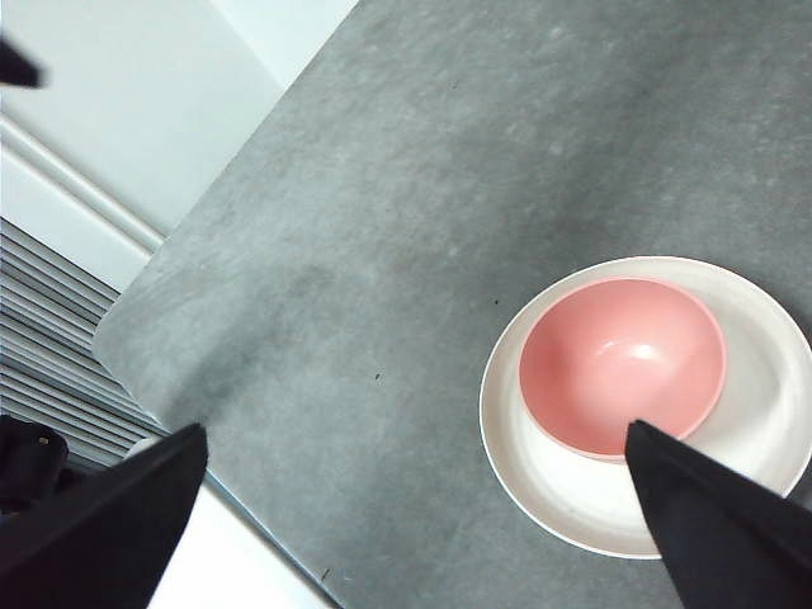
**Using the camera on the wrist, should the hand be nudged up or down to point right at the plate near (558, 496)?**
down

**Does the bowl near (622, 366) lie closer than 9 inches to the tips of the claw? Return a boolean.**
false

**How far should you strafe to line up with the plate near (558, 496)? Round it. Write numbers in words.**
right by four inches

